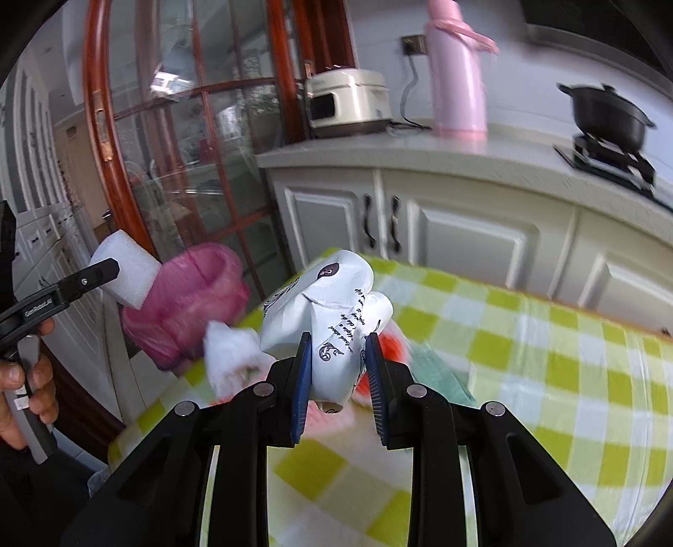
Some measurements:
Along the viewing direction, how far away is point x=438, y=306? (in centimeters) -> roughly 36.3 centimeters
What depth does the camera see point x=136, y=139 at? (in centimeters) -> roughly 48.1 centimeters
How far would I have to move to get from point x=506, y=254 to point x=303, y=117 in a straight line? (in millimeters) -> roughly 874 millimeters
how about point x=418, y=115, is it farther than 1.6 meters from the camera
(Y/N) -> N
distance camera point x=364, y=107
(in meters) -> roughly 0.641 meters
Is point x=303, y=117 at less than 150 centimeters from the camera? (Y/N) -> Y
